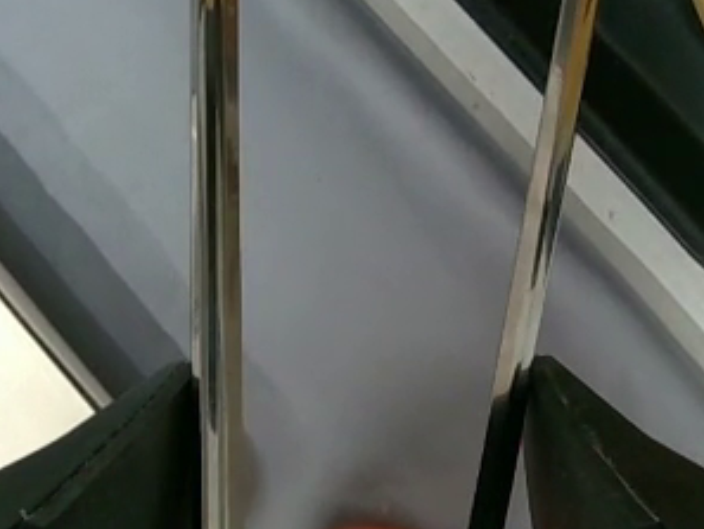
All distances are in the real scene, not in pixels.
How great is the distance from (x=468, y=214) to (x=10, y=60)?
158mm

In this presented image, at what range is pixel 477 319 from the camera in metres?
0.25

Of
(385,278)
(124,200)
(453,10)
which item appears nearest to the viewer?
(453,10)

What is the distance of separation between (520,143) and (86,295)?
0.15m

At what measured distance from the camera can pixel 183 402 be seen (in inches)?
5.35

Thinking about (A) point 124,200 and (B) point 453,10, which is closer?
(B) point 453,10

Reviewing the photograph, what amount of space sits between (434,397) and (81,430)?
161 millimetres

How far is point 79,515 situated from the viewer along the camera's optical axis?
0.305 ft

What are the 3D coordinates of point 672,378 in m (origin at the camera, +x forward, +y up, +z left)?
(0.231, -0.028, -0.080)

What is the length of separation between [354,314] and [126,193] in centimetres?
8.3

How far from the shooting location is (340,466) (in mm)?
285

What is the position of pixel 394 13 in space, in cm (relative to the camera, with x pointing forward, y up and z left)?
(24.3, 6.5, -1.1)

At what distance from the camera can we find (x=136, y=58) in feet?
0.92

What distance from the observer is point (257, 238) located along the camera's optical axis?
0.28 m

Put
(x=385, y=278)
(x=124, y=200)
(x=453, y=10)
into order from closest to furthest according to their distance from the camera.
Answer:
1. (x=453, y=10)
2. (x=385, y=278)
3. (x=124, y=200)

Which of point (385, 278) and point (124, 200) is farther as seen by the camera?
point (124, 200)

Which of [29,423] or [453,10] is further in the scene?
[29,423]

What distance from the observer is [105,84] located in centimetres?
28.7

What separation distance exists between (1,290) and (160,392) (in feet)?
0.58

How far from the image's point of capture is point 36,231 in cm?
31.4

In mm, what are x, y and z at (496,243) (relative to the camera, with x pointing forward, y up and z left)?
(242, 6, -38)

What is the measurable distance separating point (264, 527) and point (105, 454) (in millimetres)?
207

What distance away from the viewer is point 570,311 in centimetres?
23.7
